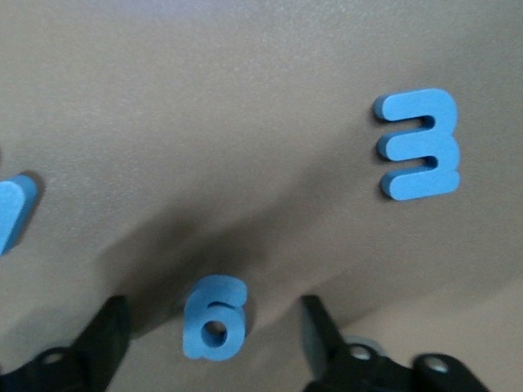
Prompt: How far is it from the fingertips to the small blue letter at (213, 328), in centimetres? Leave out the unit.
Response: 1.6

